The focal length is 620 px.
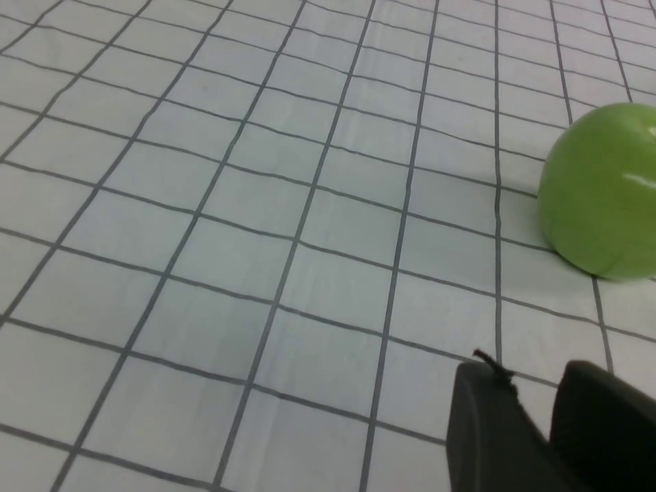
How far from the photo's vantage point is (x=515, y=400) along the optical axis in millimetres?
103

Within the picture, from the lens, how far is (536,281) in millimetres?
296

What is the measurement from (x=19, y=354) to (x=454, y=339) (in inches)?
6.62

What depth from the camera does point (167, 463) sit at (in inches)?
7.81

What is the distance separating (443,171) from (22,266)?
0.705 feet

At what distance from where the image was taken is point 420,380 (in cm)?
24.2

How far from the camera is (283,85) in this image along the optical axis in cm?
36.6

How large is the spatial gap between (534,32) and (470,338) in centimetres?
32.3

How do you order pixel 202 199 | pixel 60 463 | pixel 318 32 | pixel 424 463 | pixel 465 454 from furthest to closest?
pixel 318 32
pixel 202 199
pixel 424 463
pixel 60 463
pixel 465 454

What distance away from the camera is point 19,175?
0.890ft

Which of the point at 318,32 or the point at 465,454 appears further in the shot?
the point at 318,32

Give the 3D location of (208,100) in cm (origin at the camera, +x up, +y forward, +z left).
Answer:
(8.1, 34.1, 6.6)

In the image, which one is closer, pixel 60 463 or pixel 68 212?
pixel 60 463

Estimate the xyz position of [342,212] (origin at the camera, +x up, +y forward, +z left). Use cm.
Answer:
(1.6, 30.0, -0.7)

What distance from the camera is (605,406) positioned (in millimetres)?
101

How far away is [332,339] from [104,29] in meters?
0.249

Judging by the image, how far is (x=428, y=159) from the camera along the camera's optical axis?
0.345 metres

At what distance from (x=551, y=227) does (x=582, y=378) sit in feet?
0.675

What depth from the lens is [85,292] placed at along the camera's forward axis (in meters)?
0.237

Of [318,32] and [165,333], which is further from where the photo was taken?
[318,32]

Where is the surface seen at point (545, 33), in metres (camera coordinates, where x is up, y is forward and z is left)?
(0.165, 0.495, -0.168)

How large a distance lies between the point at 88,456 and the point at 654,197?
0.796 ft

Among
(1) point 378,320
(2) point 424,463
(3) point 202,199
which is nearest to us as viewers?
(2) point 424,463
